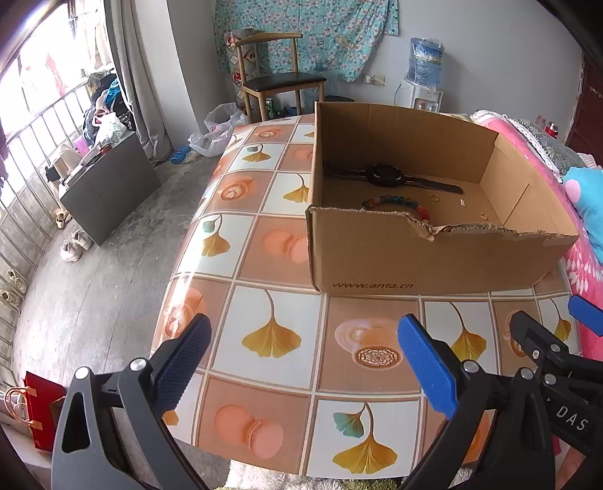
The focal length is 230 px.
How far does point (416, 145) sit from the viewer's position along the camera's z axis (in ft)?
0.911

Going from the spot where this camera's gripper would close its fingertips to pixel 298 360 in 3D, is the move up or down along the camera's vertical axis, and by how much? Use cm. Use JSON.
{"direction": "down", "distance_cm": 5.5}

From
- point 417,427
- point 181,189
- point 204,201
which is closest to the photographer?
point 417,427

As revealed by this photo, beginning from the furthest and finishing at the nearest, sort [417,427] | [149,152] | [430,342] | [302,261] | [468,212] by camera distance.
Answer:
[149,152], [468,212], [302,261], [417,427], [430,342]

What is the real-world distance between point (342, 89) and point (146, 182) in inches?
58.72

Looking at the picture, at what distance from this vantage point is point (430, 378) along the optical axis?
6.9cm

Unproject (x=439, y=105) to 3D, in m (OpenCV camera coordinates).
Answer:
(0.983, -1.057, 1.185)

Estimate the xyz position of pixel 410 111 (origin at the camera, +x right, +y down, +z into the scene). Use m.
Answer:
(0.143, -0.189, 0.239)

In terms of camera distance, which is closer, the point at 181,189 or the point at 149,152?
the point at 181,189

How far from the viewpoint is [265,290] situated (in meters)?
0.222

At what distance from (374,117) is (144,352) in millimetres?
901

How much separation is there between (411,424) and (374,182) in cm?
29.1

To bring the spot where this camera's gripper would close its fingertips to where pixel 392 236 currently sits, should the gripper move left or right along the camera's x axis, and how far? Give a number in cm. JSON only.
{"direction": "right", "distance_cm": 5.6}

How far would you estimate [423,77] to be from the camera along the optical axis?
1.068 m

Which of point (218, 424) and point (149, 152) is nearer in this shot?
point (218, 424)

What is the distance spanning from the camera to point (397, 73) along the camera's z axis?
1226mm

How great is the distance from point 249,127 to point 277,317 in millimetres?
445

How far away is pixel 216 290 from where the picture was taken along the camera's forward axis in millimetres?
224

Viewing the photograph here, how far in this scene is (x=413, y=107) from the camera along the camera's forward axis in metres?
1.258

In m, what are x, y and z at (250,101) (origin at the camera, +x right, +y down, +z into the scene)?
(-0.329, -0.969, 1.216)

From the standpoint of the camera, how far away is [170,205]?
102.6 centimetres

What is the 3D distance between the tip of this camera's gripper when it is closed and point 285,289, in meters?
0.093

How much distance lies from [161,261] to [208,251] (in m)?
0.743

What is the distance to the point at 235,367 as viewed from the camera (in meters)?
0.178

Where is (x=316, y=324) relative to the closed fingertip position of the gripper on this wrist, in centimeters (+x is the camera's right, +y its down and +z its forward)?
(1.3, 2.8, 6.9)

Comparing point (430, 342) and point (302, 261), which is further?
point (302, 261)

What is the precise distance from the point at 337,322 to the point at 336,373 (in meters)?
0.047
